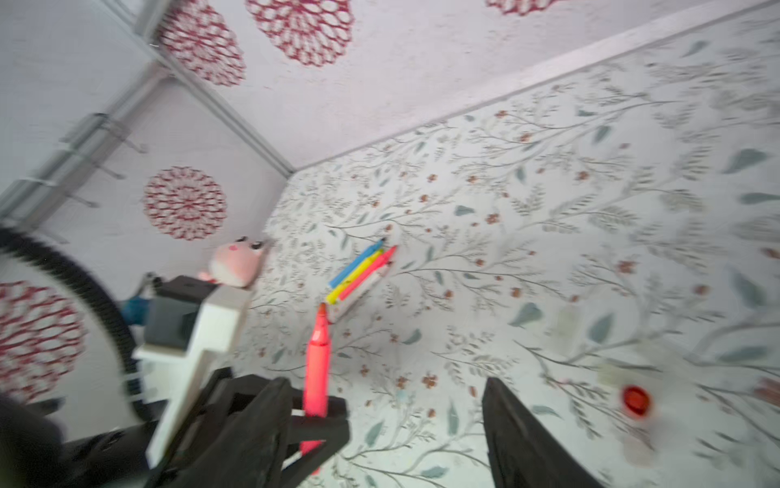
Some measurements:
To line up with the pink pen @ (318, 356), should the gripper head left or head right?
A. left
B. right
A
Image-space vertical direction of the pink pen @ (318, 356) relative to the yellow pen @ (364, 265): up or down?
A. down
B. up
A
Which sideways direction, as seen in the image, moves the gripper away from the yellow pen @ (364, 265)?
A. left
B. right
B
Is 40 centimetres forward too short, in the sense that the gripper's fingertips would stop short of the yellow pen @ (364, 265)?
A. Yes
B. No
B
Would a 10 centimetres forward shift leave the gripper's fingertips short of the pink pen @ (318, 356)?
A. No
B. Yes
A
